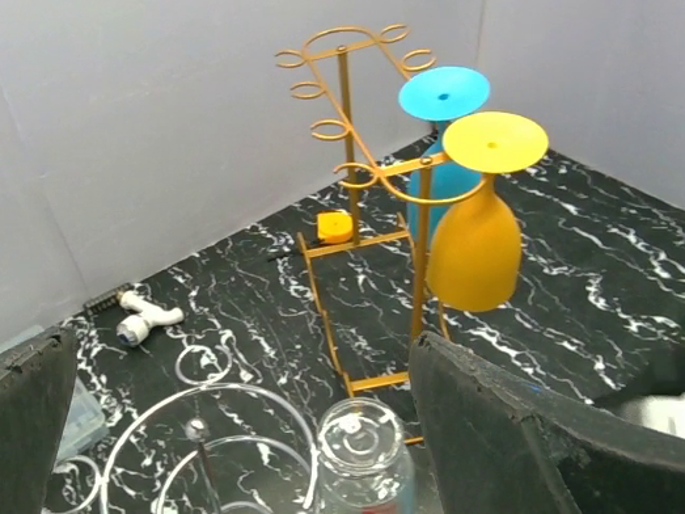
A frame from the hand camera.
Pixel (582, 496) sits 80 mm from the camera.
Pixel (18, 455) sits 103 mm from the camera.
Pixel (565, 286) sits 819 mm from the camera.
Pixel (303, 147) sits 929 mm from the camera.
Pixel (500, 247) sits 514 mm from the camera.
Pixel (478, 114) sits 486 mm from the camera.
